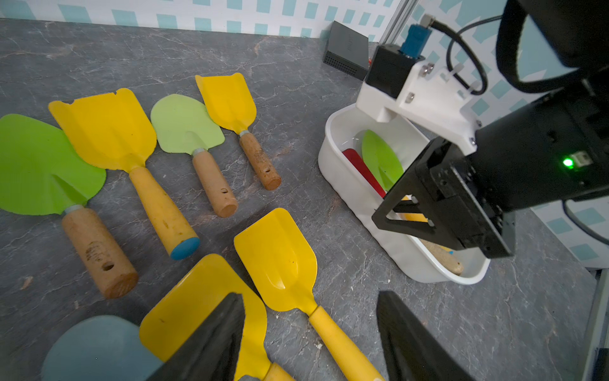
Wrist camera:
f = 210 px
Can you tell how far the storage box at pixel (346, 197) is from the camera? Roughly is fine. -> 0.29 m
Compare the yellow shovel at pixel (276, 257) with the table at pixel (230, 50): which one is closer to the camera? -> the yellow shovel
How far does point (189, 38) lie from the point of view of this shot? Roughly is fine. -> 0.37 m
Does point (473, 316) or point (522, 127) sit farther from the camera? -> point (473, 316)
